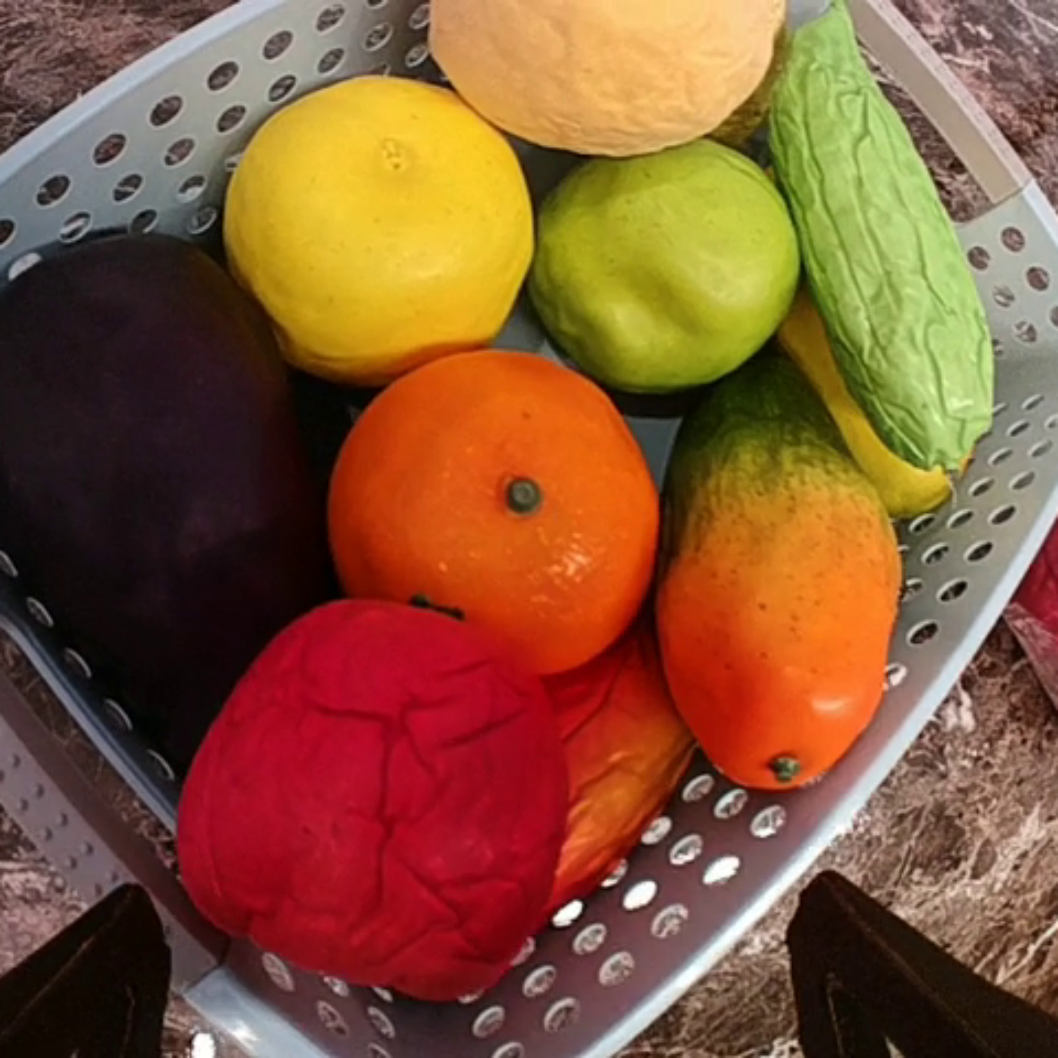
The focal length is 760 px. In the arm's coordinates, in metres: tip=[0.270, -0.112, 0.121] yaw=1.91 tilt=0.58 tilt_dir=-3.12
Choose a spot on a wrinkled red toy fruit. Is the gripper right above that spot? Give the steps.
Wrinkled red toy fruit: at (373, 810)
Going straight down, the gripper lands at: (473, 918)
Error right in the picture ≈ -0.014 m
Error up in the picture ≈ 0.018 m
Picture right, in the arm's axes = (cos(yaw), sin(yaw)) = (cos(1.91), sin(1.91)) = (-0.333, 0.943)
Picture up, in the arm's axes = (-sin(yaw), cos(yaw)) = (-0.943, -0.333)
Move = error right * picture right + error up * picture up = -0.014 * (-0.333, 0.943) + 0.018 * (-0.943, -0.333) = (-0.012, -0.019) m
New position = tip + move = (0.270, -0.112) + (-0.012, -0.019) = (0.258, -0.131) m
Distance to move = sqrt((-0.012)^2 + (-0.019)^2) = 0.022 m
Lined up (within 0.02 m)? 0.022 >= 0.02, so no
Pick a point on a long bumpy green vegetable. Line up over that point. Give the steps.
Long bumpy green vegetable: at (887, 270)
Going straight down, the gripper lands at: (473, 918)
Error right in the picture ≈ 0.099 m
Error up in the picture ≈ 0.116 m
Picture right, in the arm's axes = (cos(yaw), sin(yaw)) = (cos(1.91), sin(1.91)) = (-0.333, 0.943)
Picture up, in the arm's axes = (-sin(yaw), cos(yaw)) = (-0.943, -0.333)
Move = error right * picture right + error up * picture up = 0.099 * (-0.333, 0.943) + 0.116 * (-0.943, -0.333) = (-0.142, 0.055) m
New position = tip + move = (0.270, -0.112) + (-0.142, 0.055) = (0.128, -0.057) m
Distance to move = sqrt((-0.142)^2 + 0.055^2) = 0.152 m
Lined up before moving (within 0.02 m)? 0.152 >= 0.02, so no
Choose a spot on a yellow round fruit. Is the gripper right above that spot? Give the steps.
Yellow round fruit: at (378, 219)
Going straight down, the gripper lands at: (473, 918)
Error right in the picture ≈ -0.011 m
Error up in the picture ≈ 0.122 m
Picture right, in the arm's axes = (cos(yaw), sin(yaw)) = (cos(1.91), sin(1.91)) = (-0.333, 0.943)
Picture up, in the arm's axes = (-sin(yaw), cos(yaw)) = (-0.943, -0.333)
Move = error right * picture right + error up * picture up = -0.011 * (-0.333, 0.943) + 0.122 * (-0.943, -0.333) = (-0.111, -0.051) m
New position = tip + move = (0.270, -0.112) + (-0.111, -0.051) = (0.159, -0.163) m
Distance to move = sqrt((-0.111)^2 + (-0.051)^2) = 0.122 m
Lined up (within 0.02 m)? 0.122 >= 0.02, so no
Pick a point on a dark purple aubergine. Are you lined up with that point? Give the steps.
Dark purple aubergine: at (153, 483)
Going straight down, the gripper lands at: (473, 918)
Error right in the picture ≈ -0.051 m
Error up in the picture ≈ 0.068 m
Picture right, in the arm's axes = (cos(yaw), sin(yaw)) = (cos(1.91), sin(1.91)) = (-0.333, 0.943)
Picture up, in the arm's axes = (-sin(yaw), cos(yaw)) = (-0.943, -0.333)
Move = error right * picture right + error up * picture up = -0.051 * (-0.333, 0.943) + 0.068 * (-0.943, -0.333) = (-0.047, -0.071) m
New position = tip + move = (0.270, -0.112) + (-0.047, -0.071) = (0.223, -0.183) m
Distance to move = sqrt((-0.047)^2 + (-0.071)^2) = 0.085 m
Lined up (within 0.02 m)? 0.085 >= 0.02, so no
